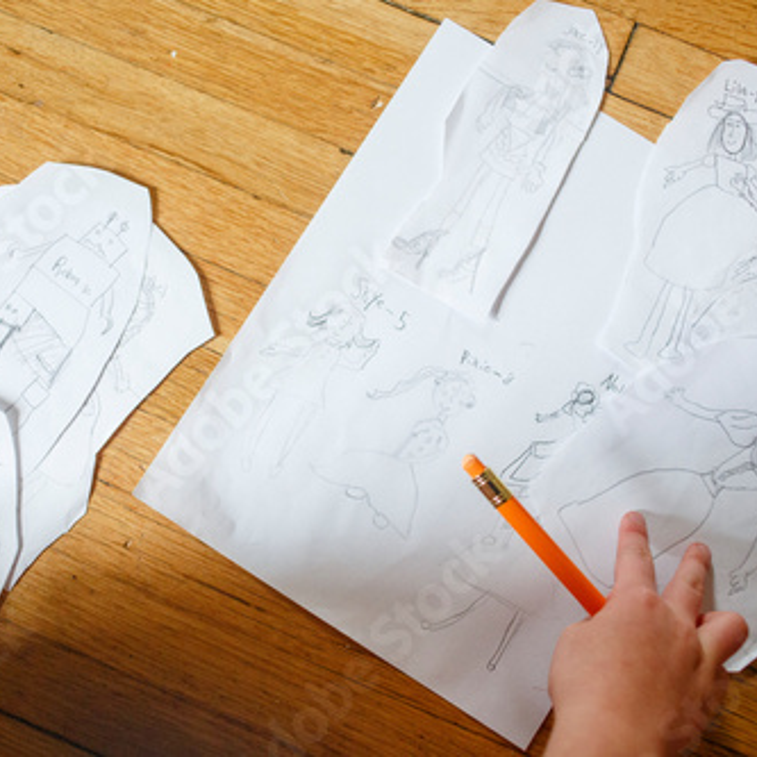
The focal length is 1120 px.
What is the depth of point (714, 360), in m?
0.52
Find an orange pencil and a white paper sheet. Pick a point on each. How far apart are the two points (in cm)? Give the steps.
Orange pencil: pixel (535, 535), depth ~ 50.0 cm
White paper sheet: pixel (410, 412), depth ~ 52.7 cm
Offset in the image plane ~ 7.6 cm
Depth offset = 52.7 - 50.0 = 2.7 cm
Straight-line distance = sqrt(offset in the image plane**2 + depth offset**2) = sqrt(7.6**2 + 2.7**2) = 8.1 cm
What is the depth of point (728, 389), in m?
0.52
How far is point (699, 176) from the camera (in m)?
0.54
